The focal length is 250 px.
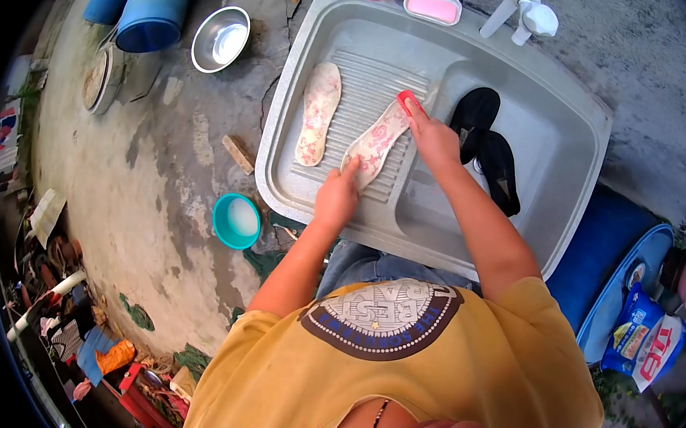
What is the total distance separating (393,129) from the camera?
0.50 metres

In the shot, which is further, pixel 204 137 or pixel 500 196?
pixel 204 137

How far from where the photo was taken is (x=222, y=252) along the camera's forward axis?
154.6 centimetres

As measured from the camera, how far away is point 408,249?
52.8cm

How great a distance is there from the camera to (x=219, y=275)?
5.229 ft

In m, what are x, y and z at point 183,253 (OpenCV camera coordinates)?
(-1.205, 0.289, 1.595)

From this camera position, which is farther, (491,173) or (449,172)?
(491,173)

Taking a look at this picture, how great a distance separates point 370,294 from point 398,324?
0.167 ft

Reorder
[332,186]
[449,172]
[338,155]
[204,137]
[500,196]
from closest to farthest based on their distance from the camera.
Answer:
[449,172]
[332,186]
[338,155]
[500,196]
[204,137]

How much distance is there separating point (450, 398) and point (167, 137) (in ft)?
6.31

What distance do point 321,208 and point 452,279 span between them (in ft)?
1.05

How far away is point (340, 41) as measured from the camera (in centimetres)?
46.6

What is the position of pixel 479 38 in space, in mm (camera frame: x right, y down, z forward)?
(266, -358, 359)

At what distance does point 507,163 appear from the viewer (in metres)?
0.59

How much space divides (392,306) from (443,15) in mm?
508

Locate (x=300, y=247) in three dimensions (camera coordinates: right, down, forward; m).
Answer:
(-0.071, 0.056, 0.412)

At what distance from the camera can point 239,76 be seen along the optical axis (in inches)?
50.97

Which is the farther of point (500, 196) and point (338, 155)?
point (500, 196)

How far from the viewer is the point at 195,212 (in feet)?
4.93

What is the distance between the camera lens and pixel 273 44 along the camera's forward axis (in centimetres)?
127.0

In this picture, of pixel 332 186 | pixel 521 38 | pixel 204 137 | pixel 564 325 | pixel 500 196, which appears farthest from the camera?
pixel 204 137

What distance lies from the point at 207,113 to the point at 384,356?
64.49 inches

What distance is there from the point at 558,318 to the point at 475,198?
0.821 feet
